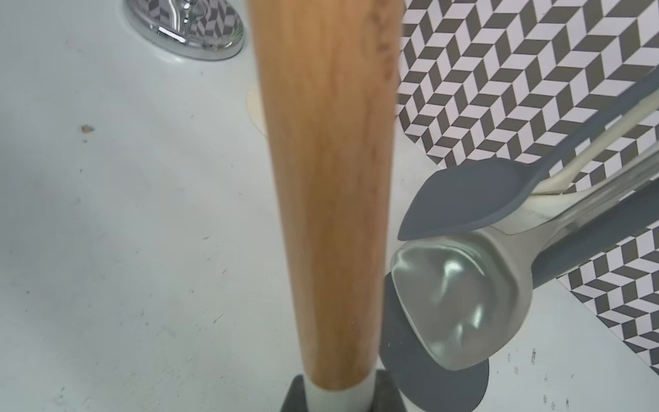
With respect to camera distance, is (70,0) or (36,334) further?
(70,0)

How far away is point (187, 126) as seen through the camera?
36.1cm

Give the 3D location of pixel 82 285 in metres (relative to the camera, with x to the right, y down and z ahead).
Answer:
(-0.178, 0.053, 0.234)

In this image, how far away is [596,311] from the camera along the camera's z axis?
513 millimetres

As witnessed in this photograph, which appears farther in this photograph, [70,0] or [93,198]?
[70,0]

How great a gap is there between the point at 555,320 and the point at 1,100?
2.262ft

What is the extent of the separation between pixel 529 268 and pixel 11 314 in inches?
13.49

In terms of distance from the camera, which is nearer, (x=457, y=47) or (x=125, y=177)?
(x=125, y=177)

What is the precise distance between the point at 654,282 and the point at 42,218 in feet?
2.212

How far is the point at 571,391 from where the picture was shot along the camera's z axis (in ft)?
1.445

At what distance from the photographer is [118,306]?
0.238 meters

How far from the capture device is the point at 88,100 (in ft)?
1.044

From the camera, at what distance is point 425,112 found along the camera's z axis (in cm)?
50.7

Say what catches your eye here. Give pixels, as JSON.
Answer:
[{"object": "wooden handle", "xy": [324, 144]}]

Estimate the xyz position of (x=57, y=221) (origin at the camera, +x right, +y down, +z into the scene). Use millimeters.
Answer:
(-209, 11, 247)

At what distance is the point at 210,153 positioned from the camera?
0.357 m

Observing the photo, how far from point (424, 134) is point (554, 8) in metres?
0.201

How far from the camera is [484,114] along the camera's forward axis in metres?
0.468
